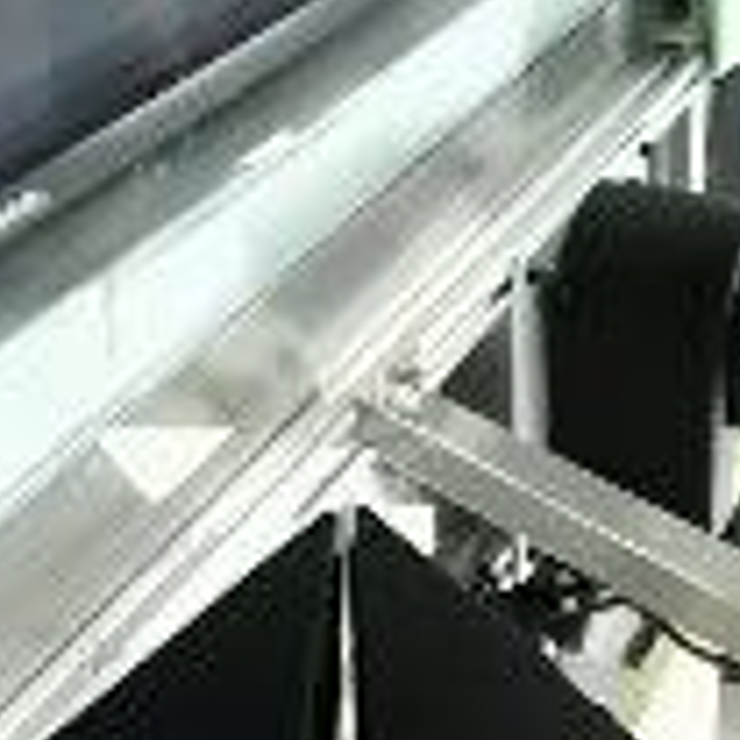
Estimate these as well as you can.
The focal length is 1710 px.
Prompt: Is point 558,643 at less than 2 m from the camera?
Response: Yes

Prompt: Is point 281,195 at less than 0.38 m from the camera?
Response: No

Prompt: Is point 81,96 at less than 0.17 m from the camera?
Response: No

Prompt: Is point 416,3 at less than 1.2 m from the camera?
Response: Yes

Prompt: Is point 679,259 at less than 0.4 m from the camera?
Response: No

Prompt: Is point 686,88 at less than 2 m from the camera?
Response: Yes

